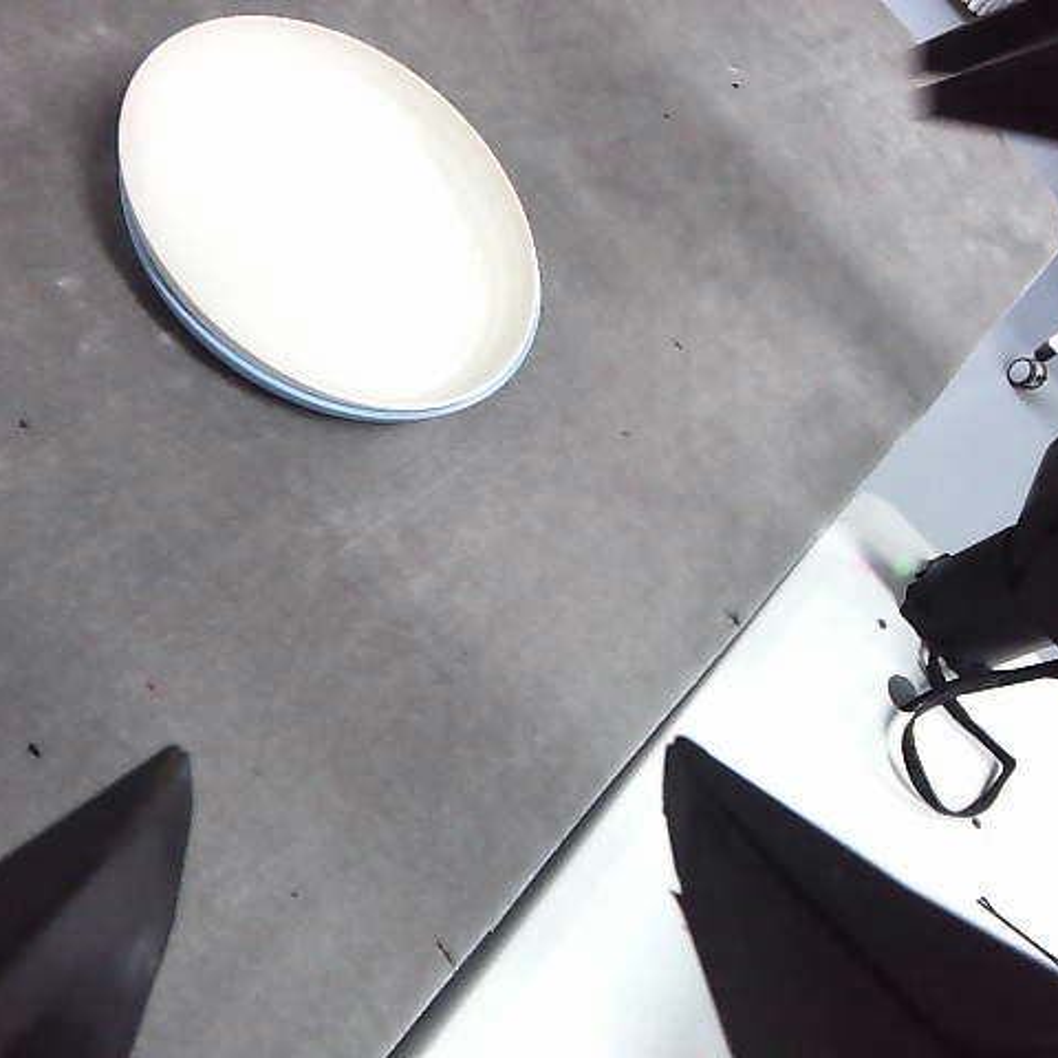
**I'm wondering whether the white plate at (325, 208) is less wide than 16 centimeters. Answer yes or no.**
No

